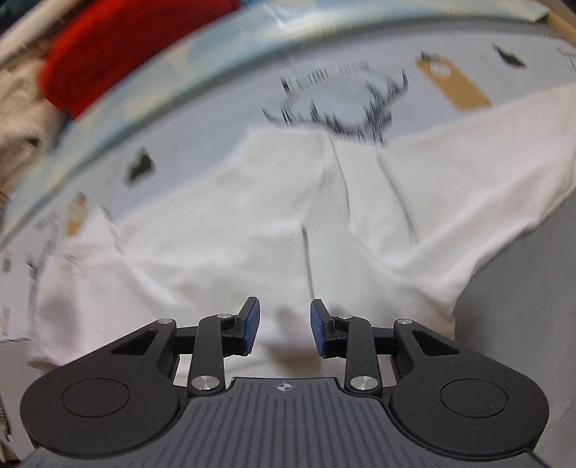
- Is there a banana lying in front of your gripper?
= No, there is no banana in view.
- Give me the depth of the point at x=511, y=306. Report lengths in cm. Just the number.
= 15.4
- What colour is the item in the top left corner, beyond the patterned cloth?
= Dark red.
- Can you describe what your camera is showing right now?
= A black two-fingered gripper is held over a crumpled piece of white fabric lying on patterned cloth, with something red in the upper left.
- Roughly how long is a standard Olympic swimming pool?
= About 50 metres.
